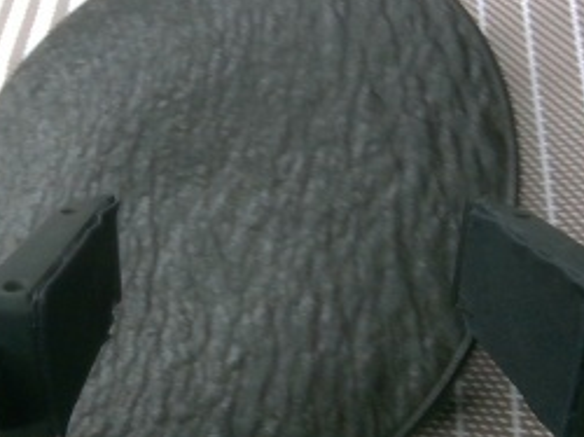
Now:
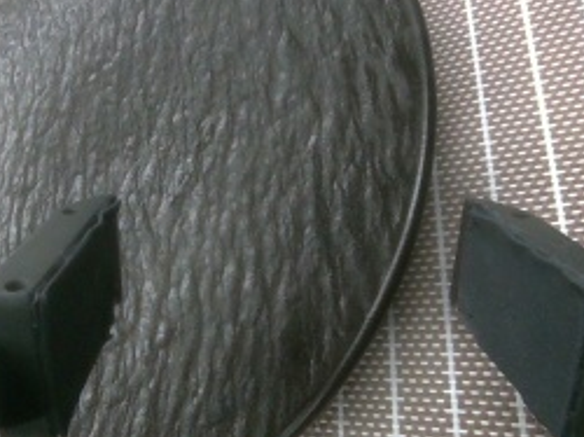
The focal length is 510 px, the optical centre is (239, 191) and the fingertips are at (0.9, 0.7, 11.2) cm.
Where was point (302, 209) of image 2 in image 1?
[382, 252]
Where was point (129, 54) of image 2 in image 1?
[202, 87]
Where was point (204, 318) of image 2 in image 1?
[280, 345]
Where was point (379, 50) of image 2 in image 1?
[464, 117]
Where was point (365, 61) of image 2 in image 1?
[449, 125]
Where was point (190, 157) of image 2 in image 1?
[265, 192]
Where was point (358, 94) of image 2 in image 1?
[441, 154]
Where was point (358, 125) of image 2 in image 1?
[441, 182]
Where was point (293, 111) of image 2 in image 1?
[373, 160]
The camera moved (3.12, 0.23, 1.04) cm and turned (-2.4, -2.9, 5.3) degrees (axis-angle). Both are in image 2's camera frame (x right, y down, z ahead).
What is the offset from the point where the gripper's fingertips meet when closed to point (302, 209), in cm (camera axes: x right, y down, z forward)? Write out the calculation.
In image 1: (382, 252)
Lens distortion: small
Corrected for the turn = (382, 252) rotated by (2.4, 2.9, -5.3) degrees = (414, 216)
Shift in x = 414 − 302 = 112 px
Pixels from centre = 414 − 239 = 175 px
Depth = (focal length × move right − pixels from centre × move ahead) / shift = (510 × 3.12 − 175 × 1.04) / 112 = (1591.2 − 182) / 112 = 1409.2 / 112 = 12.6 cm
Right of the camera = (x − centre x) × depth / focal length = (302 − 239) × 12.6 / 510 = 1.6 cm
Down from the camera = (y − centre y) × depth / focal length = (209 − 191) × 12.6 / 510 = 0.4 cm
Offset = (right, down, depth) − fingertips = (1.6, 0.4, 12.6) − (0.9, 0.7, 11.2) = (0.7, -0.3, 1.4) cm
Between the fingers? maybe
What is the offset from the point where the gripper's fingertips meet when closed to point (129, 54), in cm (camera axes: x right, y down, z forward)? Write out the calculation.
In image 1: (202, 87)
Lens distortion: small
Corrected for the turn = (202, 87) rotated by (2.4, 2.9, -5.3) degrees = (217, 68)
Shift in x = 217 − 129 = 88 px
Pixels from centre = 217 − 239 = -22 px
Depth = (focal length × move right − pixels from centre × move ahead) / shift = (510 × 3.12 − (-22) × 1.04) / 88 = (1591.2 − (-22.88)) / 88 = 1614.08 / 88 = 18.3 cm
Right of the camera = (x − centre x) × depth / focal length = (129 − 239) × 18.3 / 510 = -3.9 cm
Down from the camera = (y − centre y) × depth / focal length = (54 − 191) × 18.3 / 510 = -4.9 cm
Offset = (right, down, depth) − fingertips = (-3.9, -4.9, 18.3) − (0.9, 0.7, 11.2) = (-4.8, -5.6, 7.1) cm
Between the fingers? no
